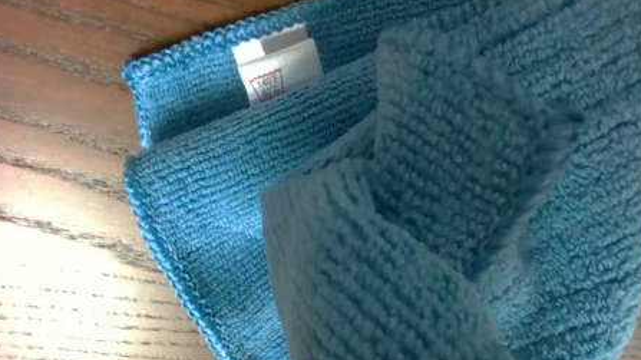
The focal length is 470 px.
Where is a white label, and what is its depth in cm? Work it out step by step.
Pixel: (280, 68)
Endpoints: (241, 76), (318, 50)
Apparent size = √((318 − 241)² + (76 − 50)²) = 81 px
Physical size ≈ 2.2 cm
Distance from the camera = focal length × physical size / apparent size = 470 × 2.2 / 81 = 12.8 cm
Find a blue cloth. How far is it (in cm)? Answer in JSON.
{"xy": [471, 212], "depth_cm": 8.1}
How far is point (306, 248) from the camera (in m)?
0.079
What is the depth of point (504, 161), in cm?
7.9
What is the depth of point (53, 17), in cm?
11.7
